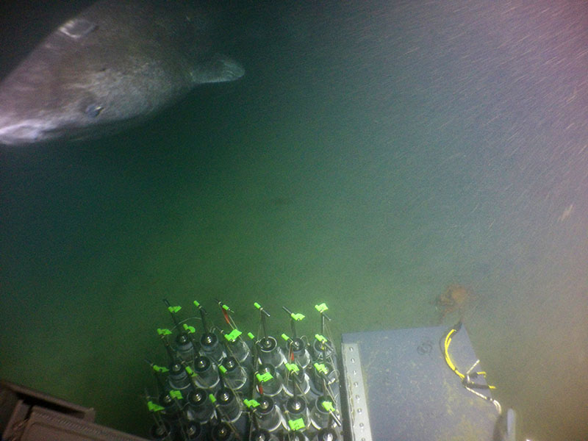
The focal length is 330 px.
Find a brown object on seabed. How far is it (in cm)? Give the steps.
Location: (453, 301)
Opposite edges: (439, 312), (470, 289)
Span in pixels = √((470 - 439)² + (312 - 289)²) = 39 px
Physical span ≈ 20.0 cm
Distance from the camera = focal length × physical span / span in pixels = 330 × 20.0 / 39 = 169.2 cm
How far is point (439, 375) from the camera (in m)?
1.514
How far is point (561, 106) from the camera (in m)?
1.035
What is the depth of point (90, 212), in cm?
129.4
